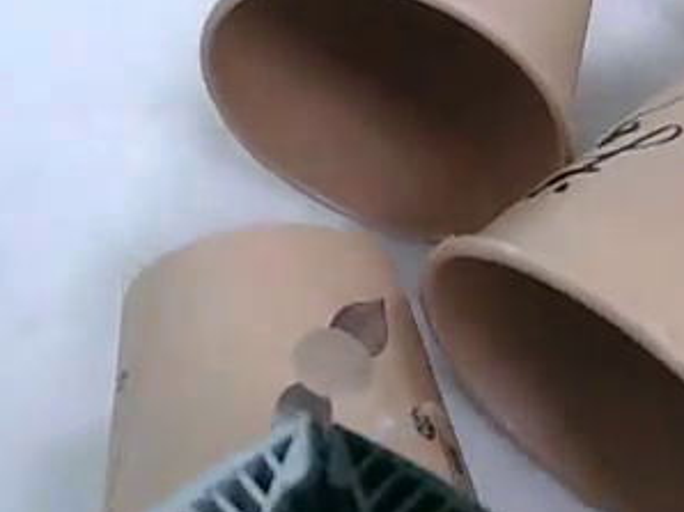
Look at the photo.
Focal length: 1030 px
Q1. Depth check: is point (x=418, y=120) in front of point (x=625, y=421) from the camera's point of view? Answer in JSON.
A1. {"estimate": false}

Q2. how about point (x=122, y=448), is it farther than 7.4 cm from the camera
Answer in JSON.
A2. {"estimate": true}

Q3. Camera-to-point (x=529, y=455) range in centimetres? Answer in JSON.
A3. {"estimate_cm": 19.8}

Q4. From where this photo was taken, how far away is point (x=106, y=299) in centimetres? Answer in JSON.
A4. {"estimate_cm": 23.2}

Q5. What depth does the camera see point (x=522, y=347) at in centimetres? Answer in JSON.
A5. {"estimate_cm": 19.2}

